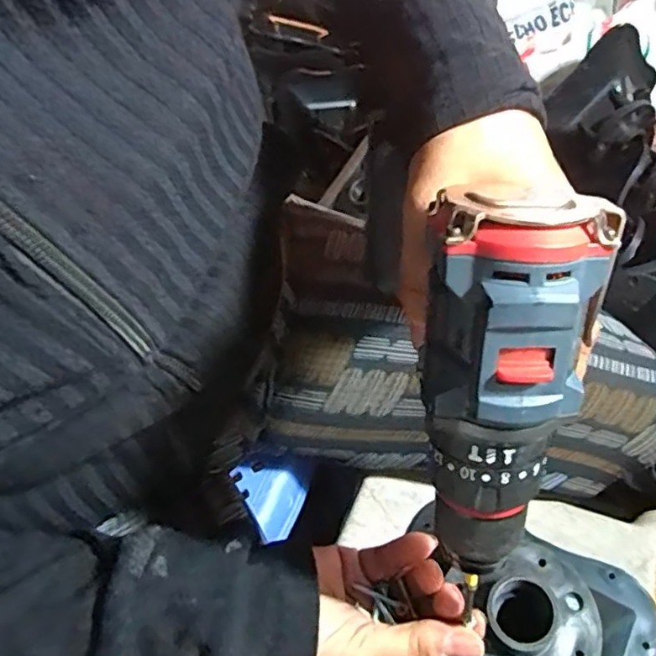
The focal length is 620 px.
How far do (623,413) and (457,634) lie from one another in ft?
0.731

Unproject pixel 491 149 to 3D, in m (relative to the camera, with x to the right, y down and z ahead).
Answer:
(0.065, -0.069, 0.236)

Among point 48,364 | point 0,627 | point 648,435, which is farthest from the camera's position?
point 648,435

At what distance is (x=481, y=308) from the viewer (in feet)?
0.627

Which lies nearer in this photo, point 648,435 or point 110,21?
point 110,21

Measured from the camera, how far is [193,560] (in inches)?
11.81

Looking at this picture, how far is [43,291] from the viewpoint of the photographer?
19.4cm

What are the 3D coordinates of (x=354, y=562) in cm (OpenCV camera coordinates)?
(1.6, 12.9, 33.9)

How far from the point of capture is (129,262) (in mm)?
218

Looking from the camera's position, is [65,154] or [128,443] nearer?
[65,154]

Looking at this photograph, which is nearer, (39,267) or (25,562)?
(39,267)

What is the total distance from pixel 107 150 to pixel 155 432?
0.151 m

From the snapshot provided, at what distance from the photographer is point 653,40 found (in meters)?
0.793

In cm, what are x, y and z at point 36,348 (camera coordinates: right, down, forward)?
(-8.4, 0.7, 20.0)

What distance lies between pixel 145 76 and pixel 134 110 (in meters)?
0.013

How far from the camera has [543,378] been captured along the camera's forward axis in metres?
0.197

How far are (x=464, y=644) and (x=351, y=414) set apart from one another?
19.5 cm

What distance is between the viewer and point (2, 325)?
0.191 meters

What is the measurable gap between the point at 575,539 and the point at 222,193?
370 millimetres

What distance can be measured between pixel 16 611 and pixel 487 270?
243 mm

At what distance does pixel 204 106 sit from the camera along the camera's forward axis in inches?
9.13

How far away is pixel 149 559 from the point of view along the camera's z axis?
0.297 metres

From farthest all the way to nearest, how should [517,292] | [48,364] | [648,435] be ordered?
[648,435] > [48,364] > [517,292]
